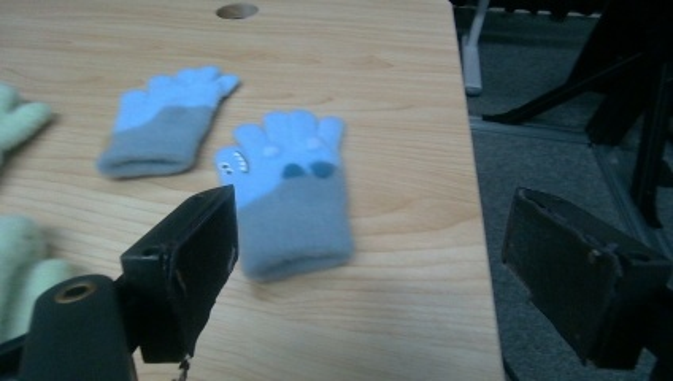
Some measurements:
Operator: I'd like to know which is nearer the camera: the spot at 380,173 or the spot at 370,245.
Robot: the spot at 370,245
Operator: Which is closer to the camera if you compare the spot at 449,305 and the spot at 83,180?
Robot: the spot at 449,305
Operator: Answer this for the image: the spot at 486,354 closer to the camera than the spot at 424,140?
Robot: yes
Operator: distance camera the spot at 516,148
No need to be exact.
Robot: 1.15 meters
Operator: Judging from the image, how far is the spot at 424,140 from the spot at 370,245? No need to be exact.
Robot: 0.10 meters
